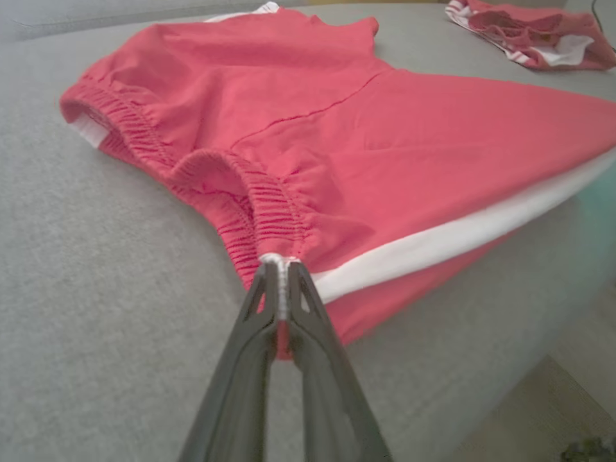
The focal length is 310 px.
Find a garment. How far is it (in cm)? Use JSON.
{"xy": [333, 153], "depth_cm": 19.3}
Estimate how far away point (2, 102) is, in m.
0.22
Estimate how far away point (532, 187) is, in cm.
17.8
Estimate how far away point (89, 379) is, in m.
0.13
